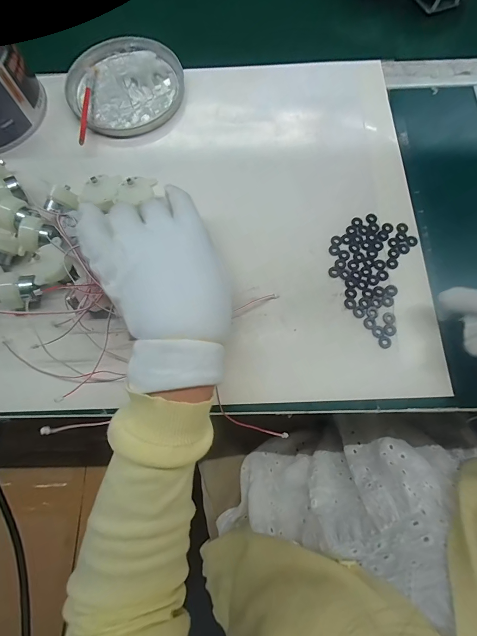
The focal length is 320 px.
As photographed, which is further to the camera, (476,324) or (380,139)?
(380,139)

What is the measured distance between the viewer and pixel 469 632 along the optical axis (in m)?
0.17

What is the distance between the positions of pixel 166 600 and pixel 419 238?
36.7cm

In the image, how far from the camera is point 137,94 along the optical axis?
0.36m

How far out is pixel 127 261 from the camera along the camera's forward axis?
211 mm

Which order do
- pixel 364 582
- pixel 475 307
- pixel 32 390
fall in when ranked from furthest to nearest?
pixel 32 390, pixel 475 307, pixel 364 582

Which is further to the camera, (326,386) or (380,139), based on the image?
(380,139)

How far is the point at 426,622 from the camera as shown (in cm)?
17.7

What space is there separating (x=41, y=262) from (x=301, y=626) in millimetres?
336

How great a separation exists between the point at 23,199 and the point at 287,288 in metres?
0.27

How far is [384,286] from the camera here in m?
0.29

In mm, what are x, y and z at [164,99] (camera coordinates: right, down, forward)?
(-84, -248, 358)

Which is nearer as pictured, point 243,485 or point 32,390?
point 32,390

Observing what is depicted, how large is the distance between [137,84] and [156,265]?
285mm

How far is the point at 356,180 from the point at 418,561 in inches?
12.77

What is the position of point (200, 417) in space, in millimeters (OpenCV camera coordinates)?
(-25, 64, 204)

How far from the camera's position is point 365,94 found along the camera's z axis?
0.35m

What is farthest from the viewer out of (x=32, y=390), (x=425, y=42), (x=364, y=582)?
(x=425, y=42)

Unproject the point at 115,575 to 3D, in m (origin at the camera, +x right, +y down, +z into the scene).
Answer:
(-0.078, 0.163, 0.199)

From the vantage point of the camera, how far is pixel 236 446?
1.340 feet

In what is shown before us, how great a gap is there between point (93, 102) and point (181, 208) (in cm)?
22.0

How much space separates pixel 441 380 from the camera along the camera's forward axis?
268 mm

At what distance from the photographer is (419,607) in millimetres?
187
